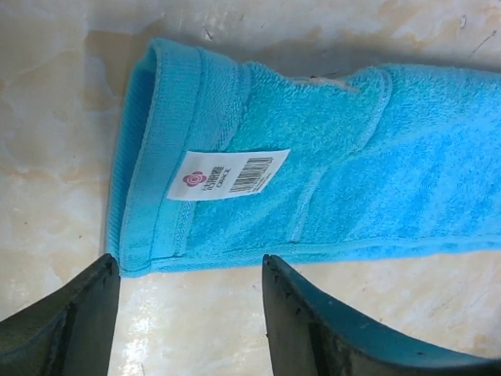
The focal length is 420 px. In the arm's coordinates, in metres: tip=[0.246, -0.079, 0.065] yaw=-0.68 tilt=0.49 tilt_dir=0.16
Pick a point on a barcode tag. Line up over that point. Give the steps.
Barcode tag: pixel (218, 176)
Going straight down, the gripper lands at: (161, 216)
Error right in the picture ~ 0.023 m
Error up in the picture ~ 0.018 m
Picture right, in the arm's axes = (cos(yaw), sin(yaw)) = (cos(-0.68), sin(-0.68)) = (0.778, -0.629)
Picture up, in the arm's axes = (-sin(yaw), cos(yaw)) = (0.629, 0.778)
Move = error right * picture right + error up * picture up = 0.023 * (0.778, -0.629) + 0.018 * (0.629, 0.778) = (0.029, 0.000) m
New position = tip + move = (0.246, -0.079) + (0.029, 0.000) = (0.275, -0.079) m
Distance to move = sqrt(0.029**2 + 0.000**2) = 0.029 m
Already lined up (within 0.02 m)? 0.029 >= 0.02, so no
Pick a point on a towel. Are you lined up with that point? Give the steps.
Towel: pixel (440, 165)
Going straight down, the gripper lands at: (161, 216)
Error right in the picture ~ 0.171 m
Error up in the picture ~ -0.005 m, ignoring height (the point only appears above the landing spot because of the viewpoint)
Picture right, in the arm's axes = (cos(yaw), sin(yaw)) = (cos(-0.68), sin(-0.68)) = (0.778, -0.629)
Picture up, in the arm's axes = (-sin(yaw), cos(yaw)) = (0.629, 0.778)
Move = error right * picture right + error up * picture up = 0.171 * (0.778, -0.629) + (-0.005) * (0.629, 0.778) = (0.130, -0.111) m
New position = tip + move = (0.246, -0.079) + (0.130, -0.111) = (0.376, -0.190) m
Distance to move = sqrt(0.130**2 + (-0.111)**2) = 0.171 m
Lined up (within 0.02 m)? 0.171 >= 0.02, so no
